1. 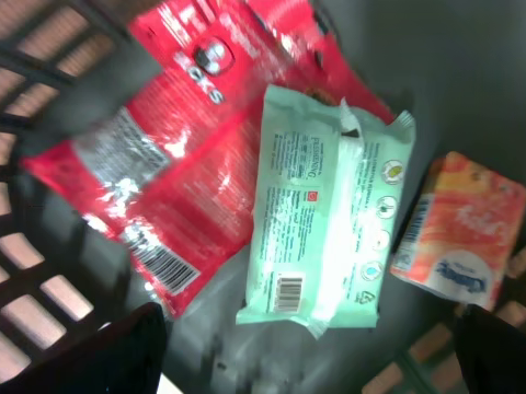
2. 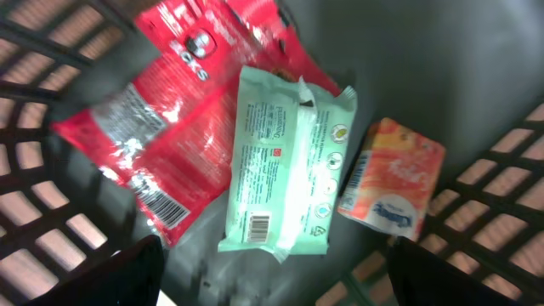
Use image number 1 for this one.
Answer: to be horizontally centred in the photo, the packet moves left.
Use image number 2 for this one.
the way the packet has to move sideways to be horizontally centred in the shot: left.
